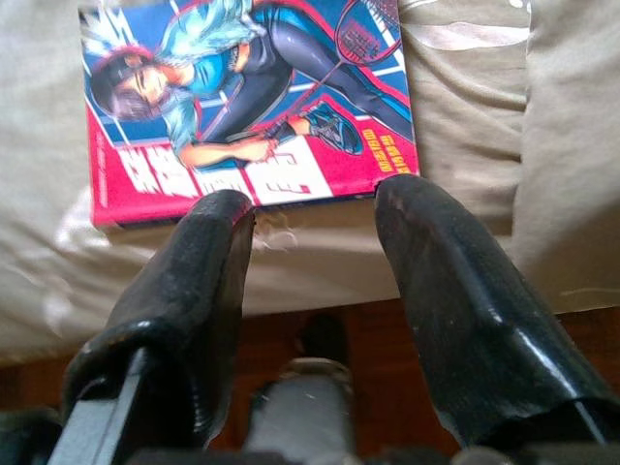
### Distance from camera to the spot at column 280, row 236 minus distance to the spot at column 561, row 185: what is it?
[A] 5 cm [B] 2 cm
A

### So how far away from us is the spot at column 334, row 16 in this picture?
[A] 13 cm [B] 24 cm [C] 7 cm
B

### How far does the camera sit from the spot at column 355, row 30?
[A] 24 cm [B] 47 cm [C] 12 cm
A

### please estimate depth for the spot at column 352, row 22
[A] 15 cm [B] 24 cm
B

